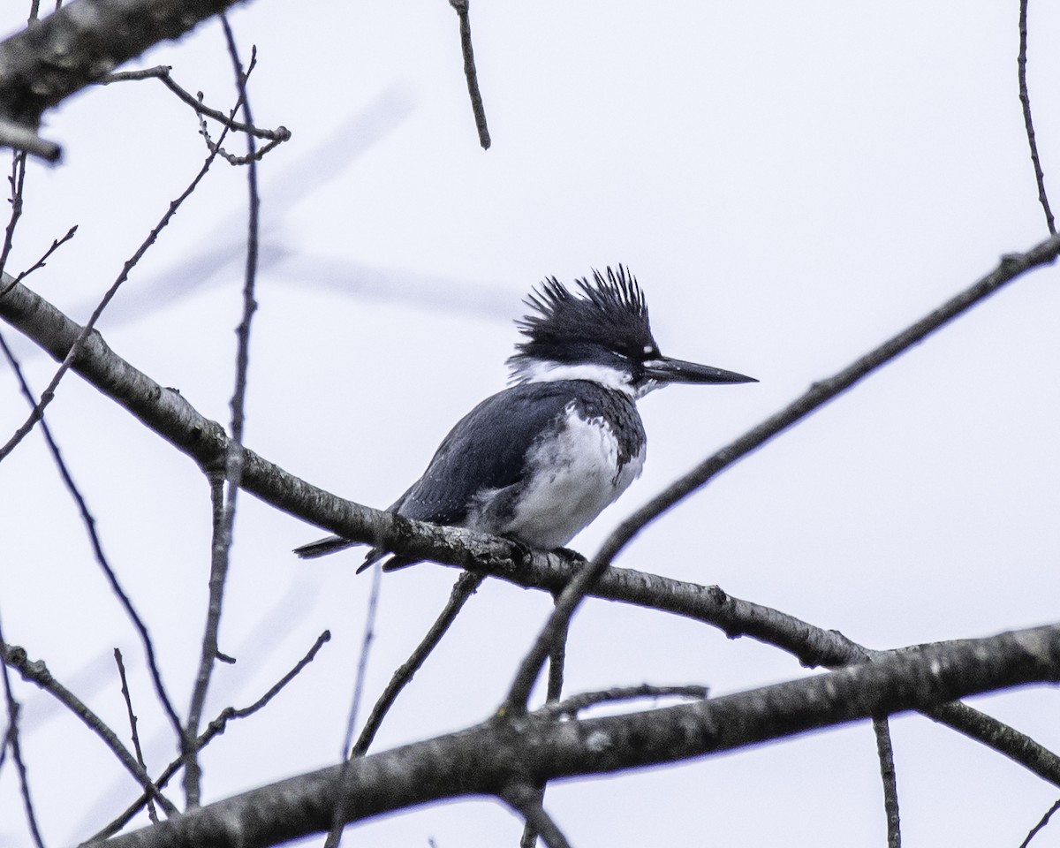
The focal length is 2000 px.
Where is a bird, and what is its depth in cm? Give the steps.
Position in the image: (549, 424)
Edges: (387, 571), (647, 319)
Size in pixels = sqrt((647 - 387)^2 + (571 - 319)^2) = 362 px
True size: about 18.0 cm
Distance from the camera = focal length * true size / size in pixels = 2000 * 18.0 / 362 = 99.4 cm
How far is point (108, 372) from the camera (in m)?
0.699
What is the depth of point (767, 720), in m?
0.570
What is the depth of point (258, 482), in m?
0.736
